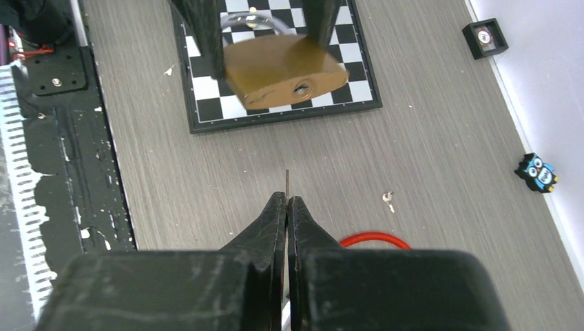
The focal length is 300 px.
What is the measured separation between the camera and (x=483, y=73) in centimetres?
58.7

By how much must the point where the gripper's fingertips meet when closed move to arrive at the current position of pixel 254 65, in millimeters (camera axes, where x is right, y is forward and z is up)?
(-19, 19, 74)

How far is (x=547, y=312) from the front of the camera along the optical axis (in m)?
0.519

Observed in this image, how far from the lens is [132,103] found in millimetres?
446

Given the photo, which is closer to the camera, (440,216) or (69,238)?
(69,238)

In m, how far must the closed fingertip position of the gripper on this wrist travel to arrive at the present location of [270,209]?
0.031

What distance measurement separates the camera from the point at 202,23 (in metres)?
0.148

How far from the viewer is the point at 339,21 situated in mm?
519

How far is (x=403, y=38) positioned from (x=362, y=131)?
21.2cm

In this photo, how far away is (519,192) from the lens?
553 millimetres

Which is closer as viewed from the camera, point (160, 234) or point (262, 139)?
point (160, 234)

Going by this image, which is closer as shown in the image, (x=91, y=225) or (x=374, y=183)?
(x=91, y=225)

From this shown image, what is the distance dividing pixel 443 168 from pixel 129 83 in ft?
1.774

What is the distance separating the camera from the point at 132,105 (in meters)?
0.445

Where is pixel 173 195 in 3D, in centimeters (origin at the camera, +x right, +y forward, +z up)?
(-17.5, 43.4, -4.2)

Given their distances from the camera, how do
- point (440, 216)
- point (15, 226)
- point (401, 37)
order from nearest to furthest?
point (15, 226) < point (440, 216) < point (401, 37)

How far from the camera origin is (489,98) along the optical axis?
58.0 centimetres

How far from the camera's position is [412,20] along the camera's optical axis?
0.576m

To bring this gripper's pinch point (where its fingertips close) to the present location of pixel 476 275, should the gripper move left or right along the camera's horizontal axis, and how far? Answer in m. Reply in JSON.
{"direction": "right", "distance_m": 0.024}

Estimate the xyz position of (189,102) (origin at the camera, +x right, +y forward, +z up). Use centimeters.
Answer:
(-15.5, 44.2, 9.5)

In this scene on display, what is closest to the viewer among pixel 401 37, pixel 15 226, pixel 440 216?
pixel 15 226

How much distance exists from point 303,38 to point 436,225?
0.434 m

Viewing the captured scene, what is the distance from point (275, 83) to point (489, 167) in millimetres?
544

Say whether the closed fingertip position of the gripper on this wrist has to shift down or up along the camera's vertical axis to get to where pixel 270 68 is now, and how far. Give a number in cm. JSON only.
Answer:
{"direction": "up", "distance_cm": 7.2}

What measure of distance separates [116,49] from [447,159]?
0.582 meters

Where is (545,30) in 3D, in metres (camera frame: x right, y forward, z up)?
(0.439, 0.516, 0.237)

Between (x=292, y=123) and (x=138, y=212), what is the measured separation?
26.6 cm
